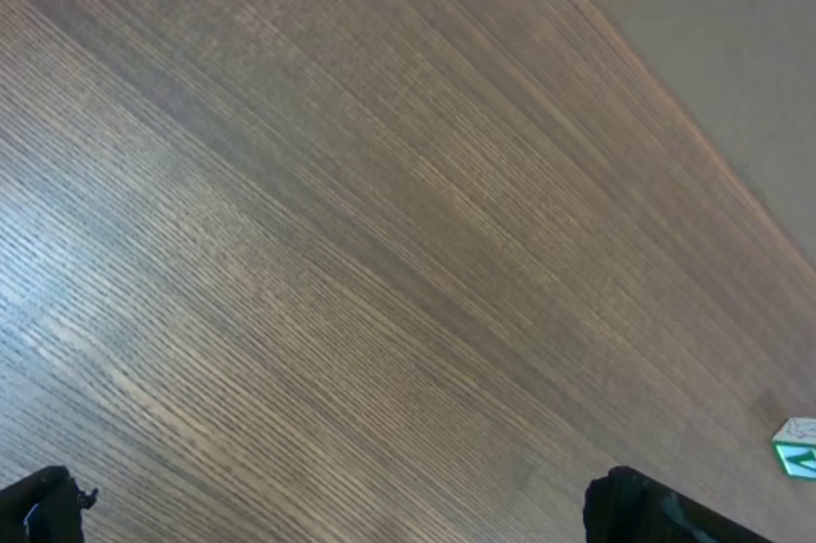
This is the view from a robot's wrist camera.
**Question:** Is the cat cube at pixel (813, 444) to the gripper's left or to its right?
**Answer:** right

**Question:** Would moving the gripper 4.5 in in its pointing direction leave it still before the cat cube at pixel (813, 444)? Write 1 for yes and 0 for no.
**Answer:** 1

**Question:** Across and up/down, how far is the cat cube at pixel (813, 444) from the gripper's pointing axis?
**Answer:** right by 11.8 in, then down by 6.3 in

